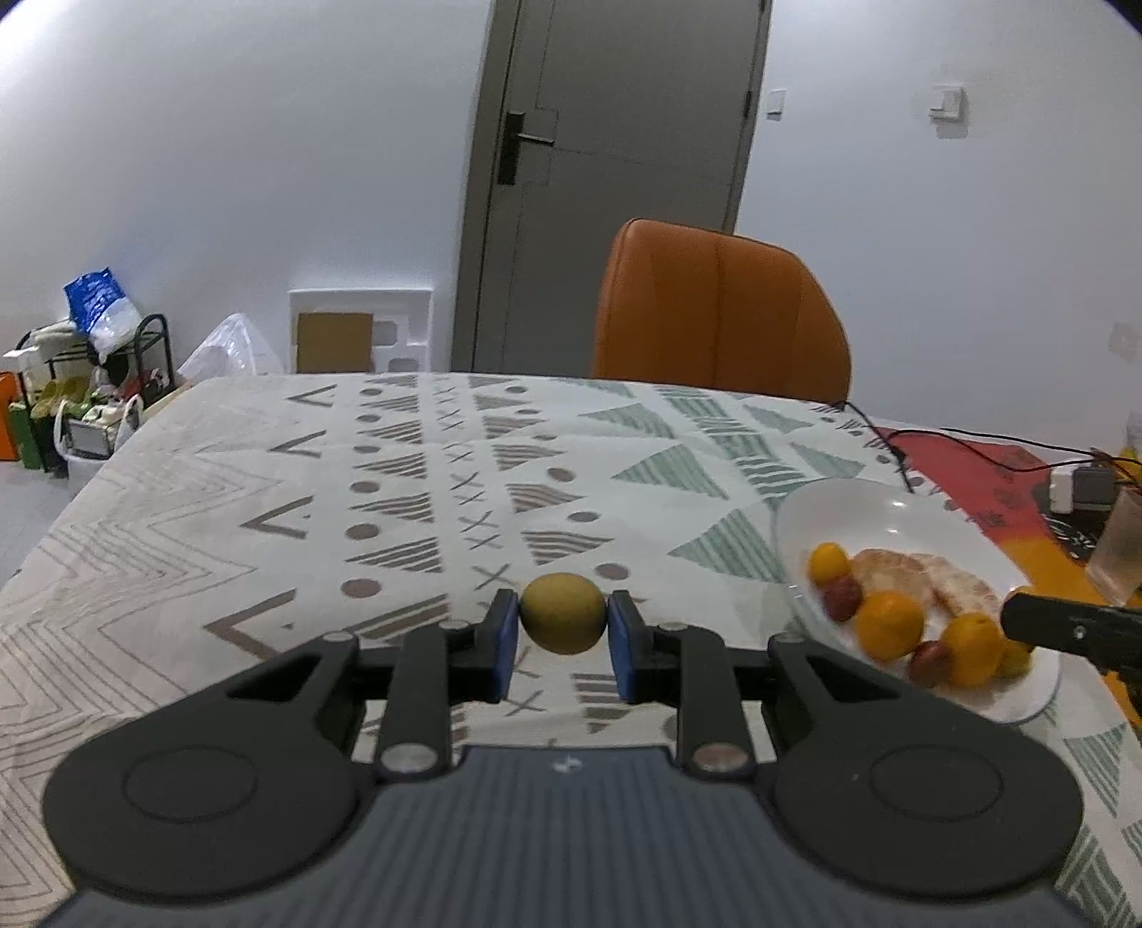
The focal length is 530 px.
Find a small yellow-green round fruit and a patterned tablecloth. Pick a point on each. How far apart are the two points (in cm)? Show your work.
Small yellow-green round fruit: at (562, 612), depth ≈ 13.7 cm
Patterned tablecloth: at (400, 486), depth ≈ 31.0 cm
Offset in the image plane ≈ 10.4 cm
Depth offset = 31.0 - 13.7 = 17.3 cm
Distance = √(offset in the image plane² + depth offset²) = √(10.4² + 17.3²) = 20.2 cm
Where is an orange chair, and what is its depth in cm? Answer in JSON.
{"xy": [721, 315], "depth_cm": 78.8}
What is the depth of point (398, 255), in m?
1.450
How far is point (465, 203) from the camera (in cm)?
141.0
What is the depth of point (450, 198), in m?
1.397
